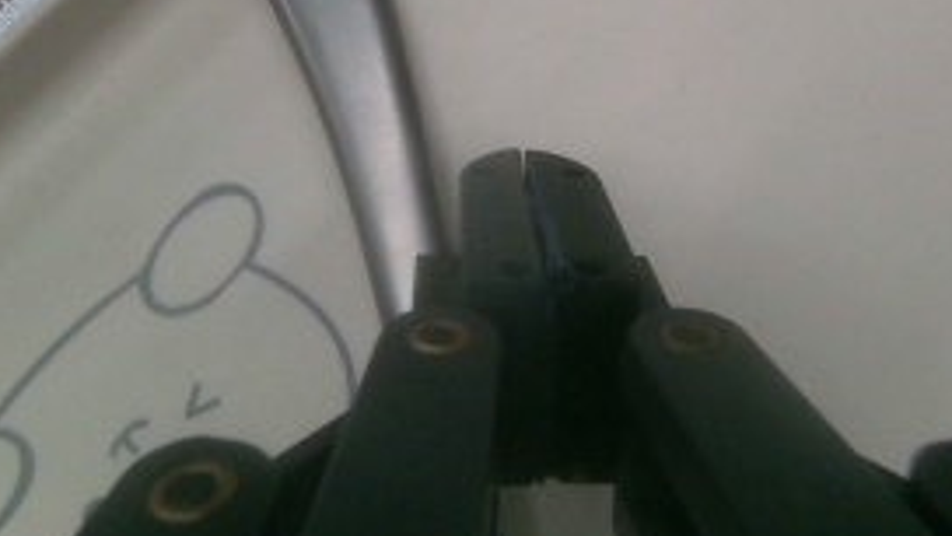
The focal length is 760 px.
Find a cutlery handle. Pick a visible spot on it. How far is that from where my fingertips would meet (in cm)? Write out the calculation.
Where the fingertips would meet: at (513, 219), depth ≈ 11.4 cm
Cutlery handle: at (351, 82), depth ≈ 11.9 cm
Forward = object depth - fingertip depth = 11.9 - 11.4 = 0.5 cm
Right of the fingertips ≈ -2.5 cm
Down from the fingertips ≈ -2.1 cm
Distance = sqrt(forward^2 + right^2 + down^2) = sqrt(0.5^2 + (-2.5)^2 + (-2.1)^2) = 3.3 cm
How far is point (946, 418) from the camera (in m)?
0.108
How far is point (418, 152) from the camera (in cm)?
11.1
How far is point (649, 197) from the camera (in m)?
0.117
